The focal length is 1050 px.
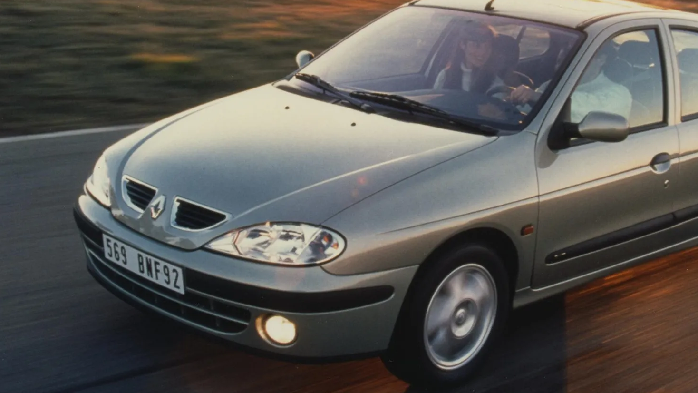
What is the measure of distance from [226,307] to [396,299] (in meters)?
0.66

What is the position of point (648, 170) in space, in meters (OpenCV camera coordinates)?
(1.49, -0.13, 5.19)

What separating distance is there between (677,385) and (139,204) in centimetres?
249

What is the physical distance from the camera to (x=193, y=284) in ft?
13.3

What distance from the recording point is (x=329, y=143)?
4.55m

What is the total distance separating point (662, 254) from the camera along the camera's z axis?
18.3 ft

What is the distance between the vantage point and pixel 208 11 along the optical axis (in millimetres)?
14882

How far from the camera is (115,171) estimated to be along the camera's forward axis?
15.4 ft

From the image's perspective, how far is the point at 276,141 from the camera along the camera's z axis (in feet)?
15.2

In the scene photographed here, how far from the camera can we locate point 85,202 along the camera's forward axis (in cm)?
477

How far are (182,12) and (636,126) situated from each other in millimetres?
10215

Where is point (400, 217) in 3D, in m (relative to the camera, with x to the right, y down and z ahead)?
(0.20, 0.08, 4.07)

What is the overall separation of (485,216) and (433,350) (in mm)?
594

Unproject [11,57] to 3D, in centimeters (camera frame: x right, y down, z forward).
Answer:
(-344, -141, 1078)

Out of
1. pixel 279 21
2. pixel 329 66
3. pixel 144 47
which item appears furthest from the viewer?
pixel 279 21

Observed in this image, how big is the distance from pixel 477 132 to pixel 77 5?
32.6 ft

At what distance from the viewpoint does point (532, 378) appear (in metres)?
4.62

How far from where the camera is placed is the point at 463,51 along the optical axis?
5409 mm

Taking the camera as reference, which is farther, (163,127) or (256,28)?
(256,28)

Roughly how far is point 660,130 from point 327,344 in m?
2.32

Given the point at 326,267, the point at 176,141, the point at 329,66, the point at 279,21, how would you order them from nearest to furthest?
1. the point at 326,267
2. the point at 176,141
3. the point at 329,66
4. the point at 279,21

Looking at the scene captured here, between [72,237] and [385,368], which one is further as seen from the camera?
[72,237]
